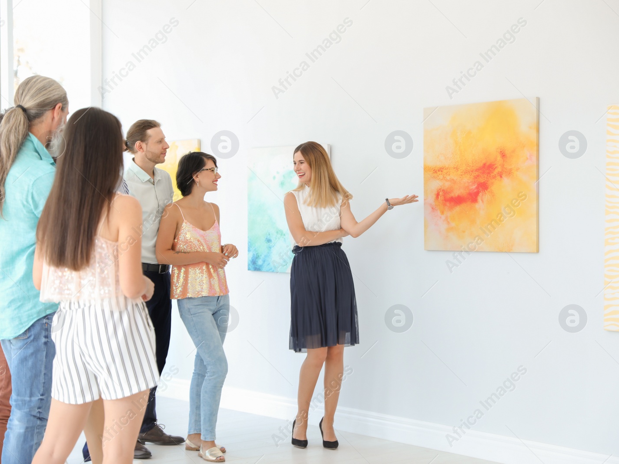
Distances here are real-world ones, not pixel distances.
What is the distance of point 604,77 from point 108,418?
282cm

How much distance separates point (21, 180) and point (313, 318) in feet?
6.03

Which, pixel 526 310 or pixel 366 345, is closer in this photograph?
pixel 526 310

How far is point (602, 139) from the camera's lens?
3040 millimetres

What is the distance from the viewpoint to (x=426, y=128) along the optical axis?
11.7 ft

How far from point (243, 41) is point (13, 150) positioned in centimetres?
264

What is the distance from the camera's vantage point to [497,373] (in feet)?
11.0

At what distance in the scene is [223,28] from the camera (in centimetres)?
457

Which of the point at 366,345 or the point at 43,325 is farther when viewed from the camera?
the point at 366,345

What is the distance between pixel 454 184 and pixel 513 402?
1.29m

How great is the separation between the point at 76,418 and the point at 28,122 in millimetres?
1095

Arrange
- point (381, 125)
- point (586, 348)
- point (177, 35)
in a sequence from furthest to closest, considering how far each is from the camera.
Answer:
point (177, 35), point (381, 125), point (586, 348)

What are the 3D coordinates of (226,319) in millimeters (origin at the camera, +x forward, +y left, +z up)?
(3416, 482, -510)

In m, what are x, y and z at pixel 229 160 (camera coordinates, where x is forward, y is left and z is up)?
(4.57, 0.62, 0.56)

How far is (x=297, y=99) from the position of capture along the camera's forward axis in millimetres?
4176

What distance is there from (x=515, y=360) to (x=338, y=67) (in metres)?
2.18

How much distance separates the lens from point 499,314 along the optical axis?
132 inches

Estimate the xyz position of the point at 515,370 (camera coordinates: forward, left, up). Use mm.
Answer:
(3291, -1156, -775)

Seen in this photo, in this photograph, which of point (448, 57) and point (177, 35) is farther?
point (177, 35)

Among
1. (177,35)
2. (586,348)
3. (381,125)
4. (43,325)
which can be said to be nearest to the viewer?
(43,325)

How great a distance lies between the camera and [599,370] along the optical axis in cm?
305

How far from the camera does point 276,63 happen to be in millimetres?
4279

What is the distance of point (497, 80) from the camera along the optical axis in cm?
334
